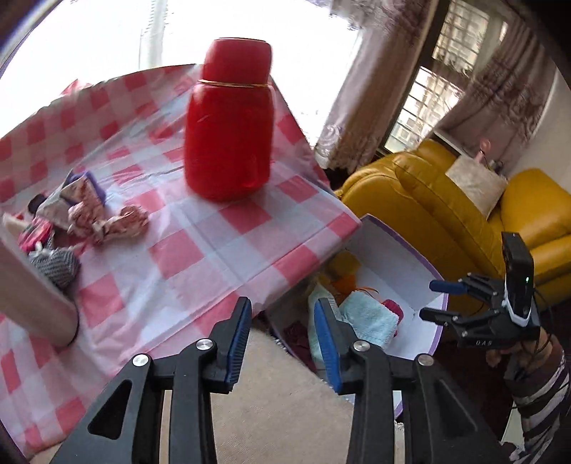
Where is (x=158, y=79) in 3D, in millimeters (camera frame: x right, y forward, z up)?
(-325, 388, 443)

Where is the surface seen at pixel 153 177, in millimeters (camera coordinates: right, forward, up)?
(-219, 321, 119)

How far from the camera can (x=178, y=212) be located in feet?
0.926

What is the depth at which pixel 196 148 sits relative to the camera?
0.248 metres

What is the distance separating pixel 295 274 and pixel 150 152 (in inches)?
15.14

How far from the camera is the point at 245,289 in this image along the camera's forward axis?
23.5cm

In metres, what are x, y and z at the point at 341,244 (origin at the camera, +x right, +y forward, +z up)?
(0.090, 0.320, 0.003)

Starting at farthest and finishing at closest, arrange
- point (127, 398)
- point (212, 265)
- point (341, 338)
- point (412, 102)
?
point (412, 102)
point (212, 265)
point (341, 338)
point (127, 398)

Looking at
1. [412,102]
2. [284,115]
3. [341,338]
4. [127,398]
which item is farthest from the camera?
[412,102]

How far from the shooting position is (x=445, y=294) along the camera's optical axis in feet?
1.109

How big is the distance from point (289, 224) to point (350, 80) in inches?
42.44

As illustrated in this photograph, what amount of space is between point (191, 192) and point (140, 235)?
0.343 ft

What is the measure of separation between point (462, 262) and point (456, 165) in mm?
618

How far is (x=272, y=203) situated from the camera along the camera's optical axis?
0.330 meters

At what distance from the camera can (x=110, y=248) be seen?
22.3 cm

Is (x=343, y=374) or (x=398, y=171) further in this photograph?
(x=398, y=171)

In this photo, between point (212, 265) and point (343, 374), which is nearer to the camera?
point (343, 374)

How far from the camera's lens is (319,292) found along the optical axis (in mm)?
344

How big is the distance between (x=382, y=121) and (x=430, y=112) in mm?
773

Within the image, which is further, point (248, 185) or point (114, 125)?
point (114, 125)

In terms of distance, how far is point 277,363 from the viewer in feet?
0.597

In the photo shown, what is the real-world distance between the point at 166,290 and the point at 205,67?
0.268 metres

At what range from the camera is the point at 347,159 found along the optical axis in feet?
4.455
